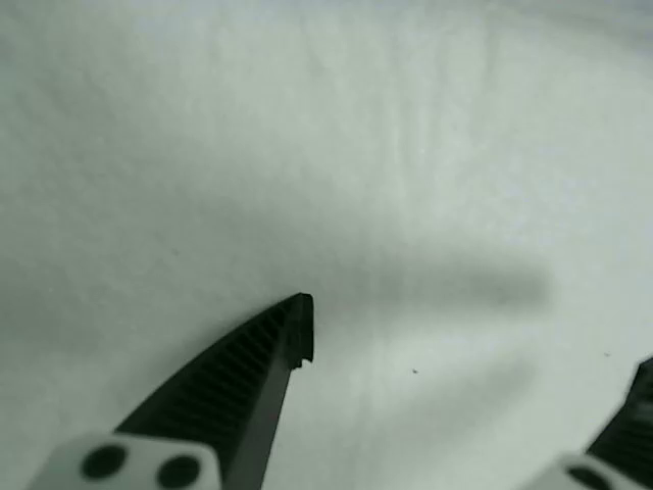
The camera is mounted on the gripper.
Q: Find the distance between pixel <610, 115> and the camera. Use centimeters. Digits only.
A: 11.5
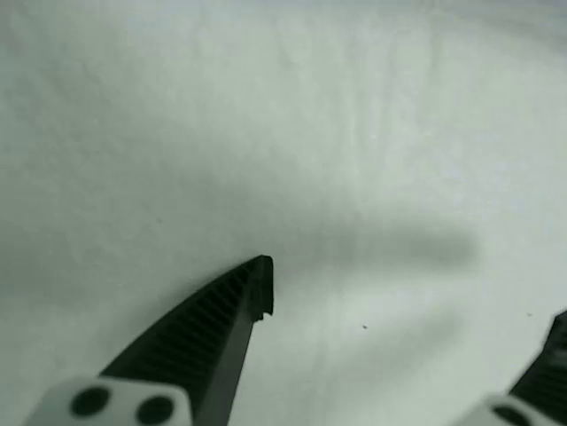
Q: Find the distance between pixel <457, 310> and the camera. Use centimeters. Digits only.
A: 12.9
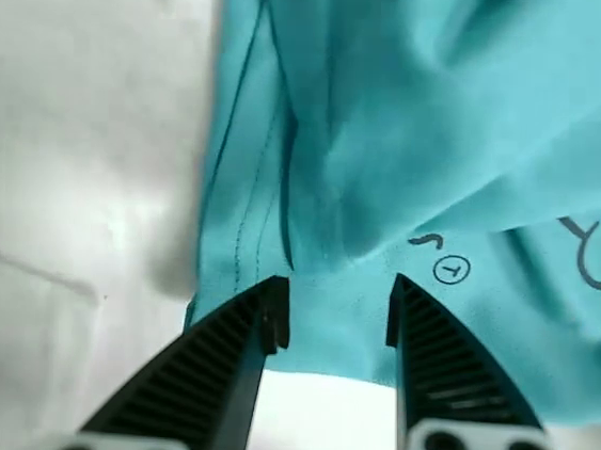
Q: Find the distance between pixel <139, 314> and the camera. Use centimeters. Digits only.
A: 16.1
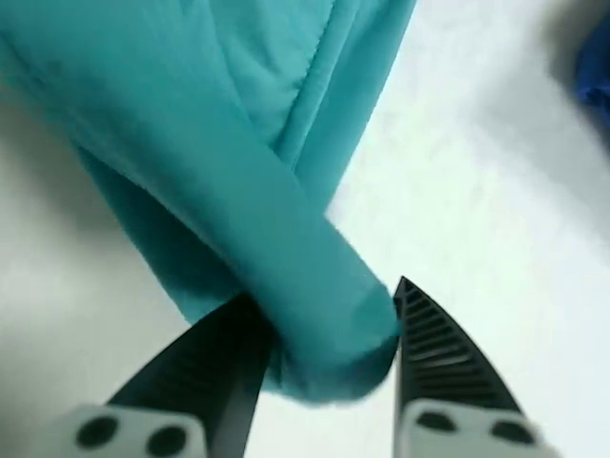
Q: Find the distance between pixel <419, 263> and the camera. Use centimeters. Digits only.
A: 16.6
